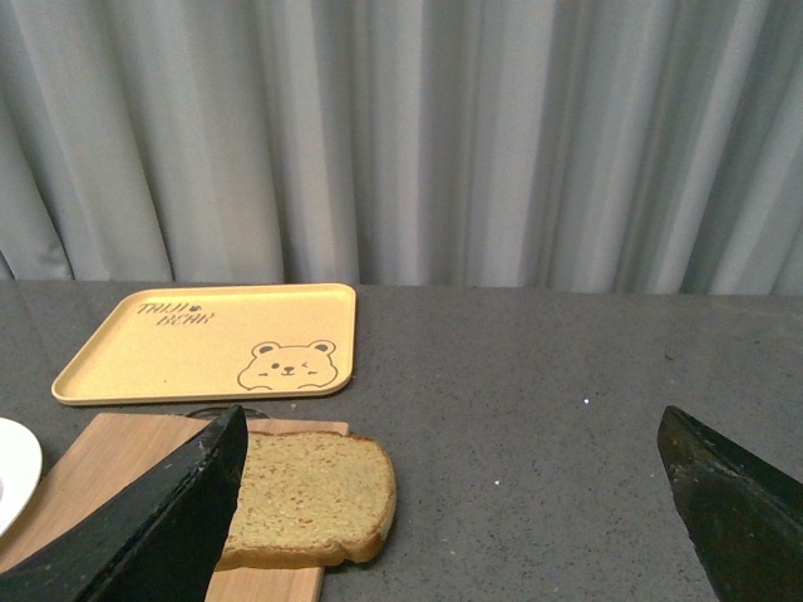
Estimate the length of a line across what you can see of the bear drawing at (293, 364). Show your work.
Actual span ≈ 9.5 cm
Edge pixels: (247, 366), (332, 364)
Apparent span = √((332 - 247)² + (366 - 364)²) = 85 px
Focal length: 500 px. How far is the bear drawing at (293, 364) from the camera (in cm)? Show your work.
Depth = focal length · actual span / apparent span = 500 · 9.5 / 85 = 55.9 cm
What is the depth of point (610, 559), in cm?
35.6
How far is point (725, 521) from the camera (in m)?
0.081
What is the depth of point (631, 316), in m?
0.652
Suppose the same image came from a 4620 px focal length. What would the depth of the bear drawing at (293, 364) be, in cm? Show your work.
Depth = focal length · actual span / apparent span = 4620 · 9.5 / 85 = 516.4 cm
